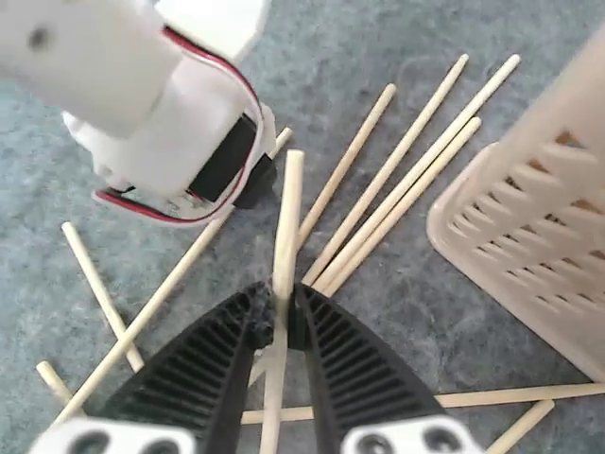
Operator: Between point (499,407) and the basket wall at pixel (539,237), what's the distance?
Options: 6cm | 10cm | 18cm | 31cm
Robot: 10cm
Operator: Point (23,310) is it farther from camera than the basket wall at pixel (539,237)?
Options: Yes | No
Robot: Yes
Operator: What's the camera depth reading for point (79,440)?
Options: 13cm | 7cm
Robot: 7cm
